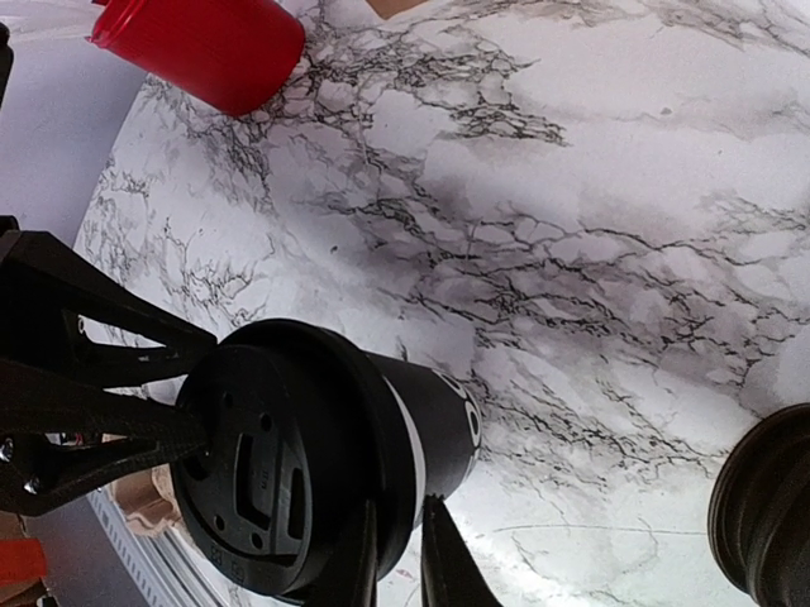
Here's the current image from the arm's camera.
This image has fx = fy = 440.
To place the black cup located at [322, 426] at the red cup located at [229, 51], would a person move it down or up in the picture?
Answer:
up
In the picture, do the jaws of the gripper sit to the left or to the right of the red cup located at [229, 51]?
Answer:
right
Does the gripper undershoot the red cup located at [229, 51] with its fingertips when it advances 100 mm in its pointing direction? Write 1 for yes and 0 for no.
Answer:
1
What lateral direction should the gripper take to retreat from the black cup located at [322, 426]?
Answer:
right
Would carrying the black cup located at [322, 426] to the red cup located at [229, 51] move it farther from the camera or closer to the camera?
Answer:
farther
